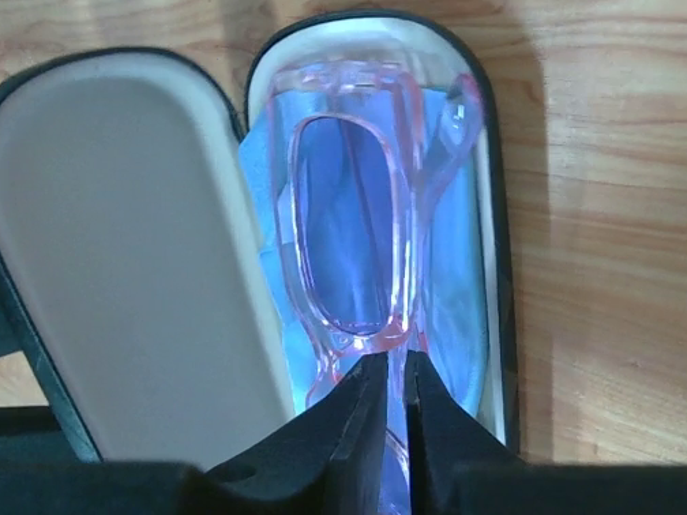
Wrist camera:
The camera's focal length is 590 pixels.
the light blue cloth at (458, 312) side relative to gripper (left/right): Right.
